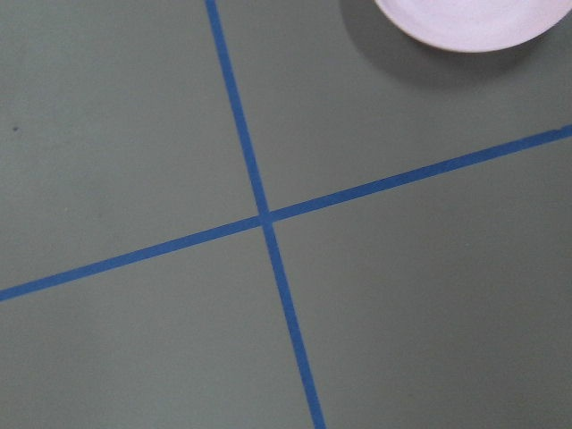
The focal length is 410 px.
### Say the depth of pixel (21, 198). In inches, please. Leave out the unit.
16.0

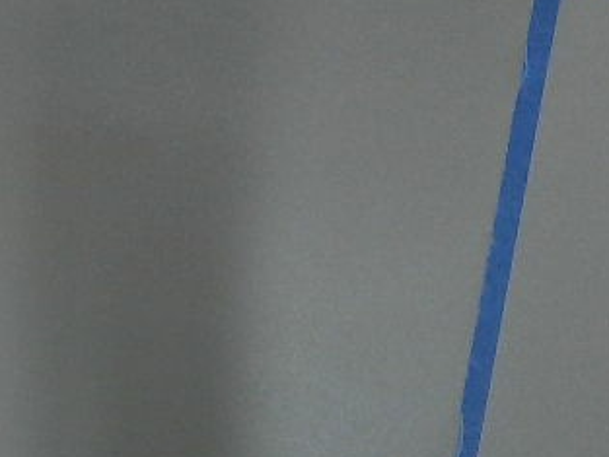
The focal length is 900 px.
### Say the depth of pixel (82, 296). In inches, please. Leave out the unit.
15.1

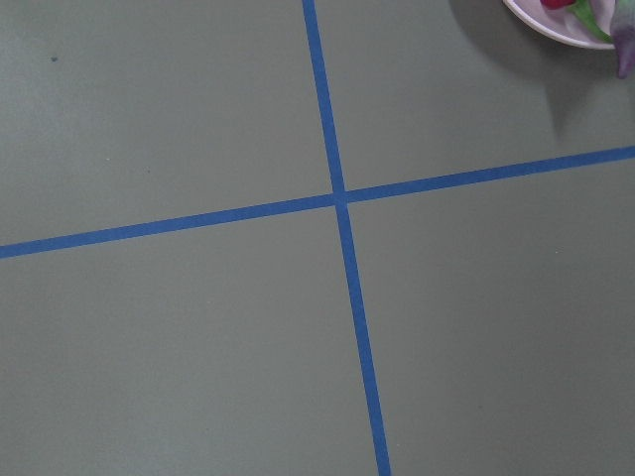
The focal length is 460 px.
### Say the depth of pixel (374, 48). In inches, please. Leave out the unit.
15.1

